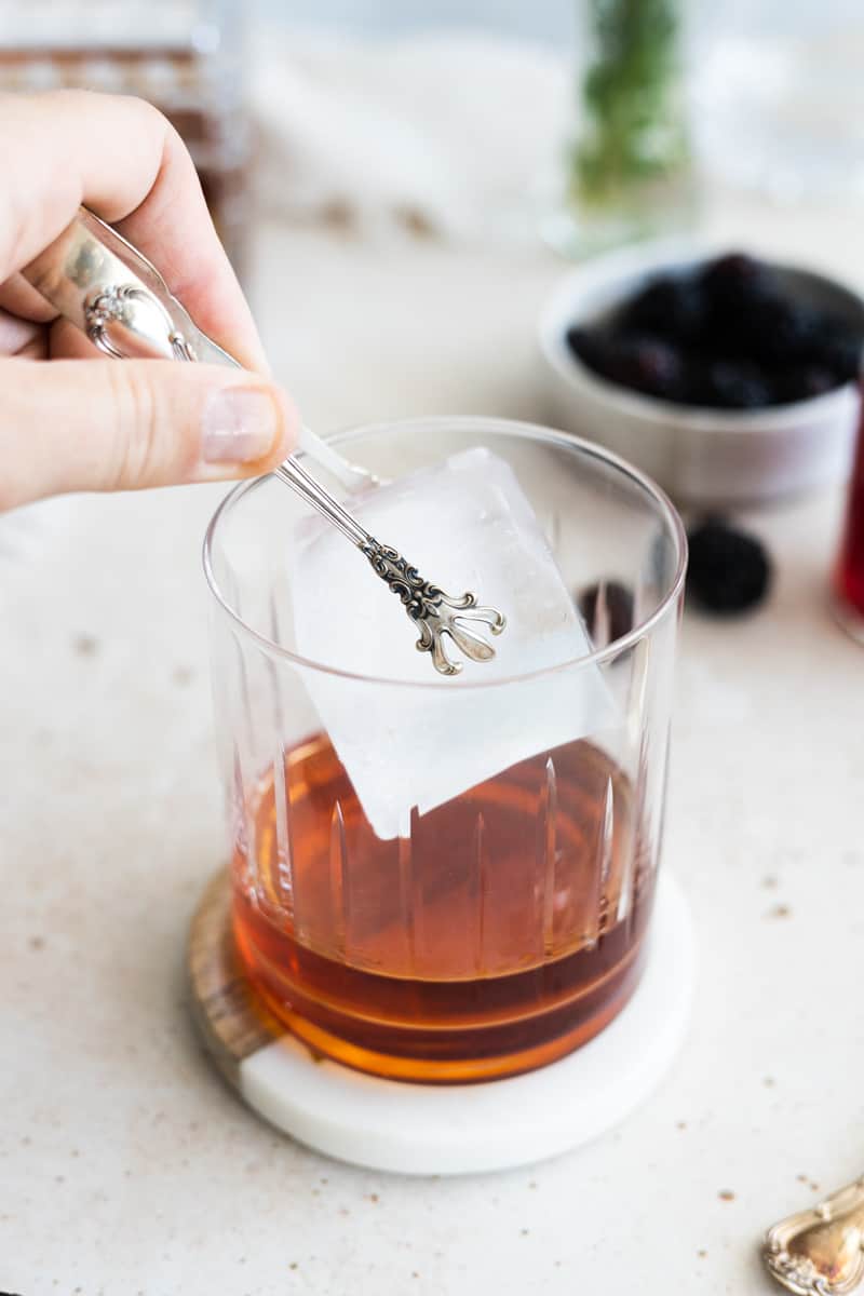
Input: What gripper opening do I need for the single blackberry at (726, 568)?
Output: I'd put it at 0.021m.
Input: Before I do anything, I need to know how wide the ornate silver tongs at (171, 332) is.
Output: 0.021m
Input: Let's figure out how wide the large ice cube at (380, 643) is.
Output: About 0.051m.
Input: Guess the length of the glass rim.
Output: I'd guess 0.086m.
